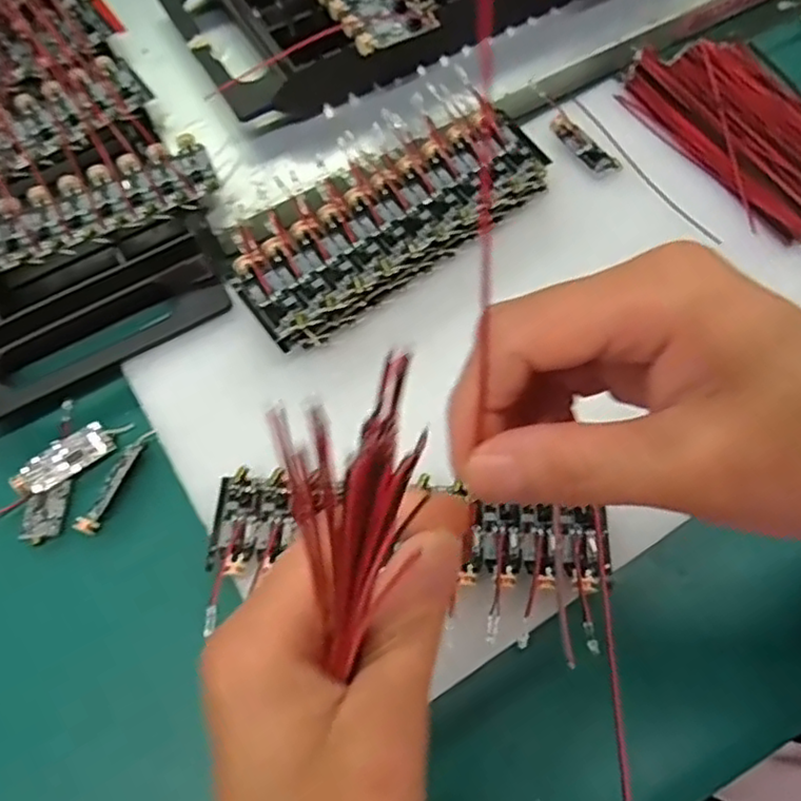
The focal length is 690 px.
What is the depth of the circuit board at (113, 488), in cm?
31.0
